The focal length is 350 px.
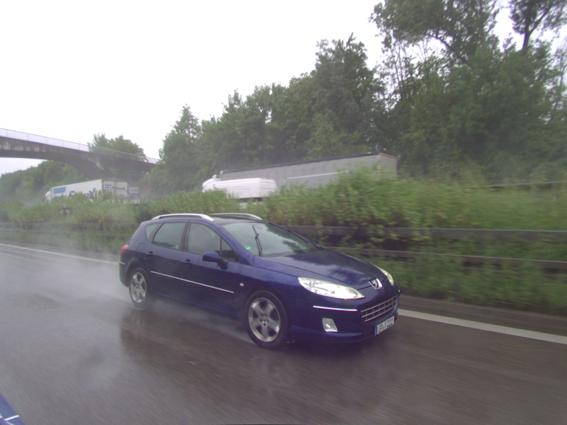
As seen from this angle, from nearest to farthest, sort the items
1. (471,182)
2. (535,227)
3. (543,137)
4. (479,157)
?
(535,227)
(471,182)
(543,137)
(479,157)

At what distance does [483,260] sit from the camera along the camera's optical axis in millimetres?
6034

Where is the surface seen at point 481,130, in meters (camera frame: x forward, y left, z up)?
(27.14, -14.64, 5.92)

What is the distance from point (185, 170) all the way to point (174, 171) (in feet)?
7.76

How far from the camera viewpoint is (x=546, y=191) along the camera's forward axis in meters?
7.42

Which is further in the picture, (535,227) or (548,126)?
(548,126)

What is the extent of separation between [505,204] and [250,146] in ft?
118

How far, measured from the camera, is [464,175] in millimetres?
7487

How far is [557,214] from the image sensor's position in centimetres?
604

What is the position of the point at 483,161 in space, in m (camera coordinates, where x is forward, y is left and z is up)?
(28.44, -15.50, 3.87)

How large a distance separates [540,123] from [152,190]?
5128 centimetres

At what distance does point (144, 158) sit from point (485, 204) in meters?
79.2

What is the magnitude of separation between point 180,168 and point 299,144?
64.1ft

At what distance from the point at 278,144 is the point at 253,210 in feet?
105

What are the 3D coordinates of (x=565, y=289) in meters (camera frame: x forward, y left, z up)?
(5.12, -3.88, -1.03)

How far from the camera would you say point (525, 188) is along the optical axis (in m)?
7.38

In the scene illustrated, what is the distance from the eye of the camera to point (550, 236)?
216 inches

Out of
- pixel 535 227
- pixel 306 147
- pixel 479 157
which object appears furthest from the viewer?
pixel 306 147

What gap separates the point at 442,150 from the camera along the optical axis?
29.0 meters

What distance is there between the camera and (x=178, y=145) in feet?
175

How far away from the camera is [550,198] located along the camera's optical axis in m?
6.43

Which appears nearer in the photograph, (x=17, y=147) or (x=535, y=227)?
(x=535, y=227)

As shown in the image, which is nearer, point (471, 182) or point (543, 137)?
point (471, 182)
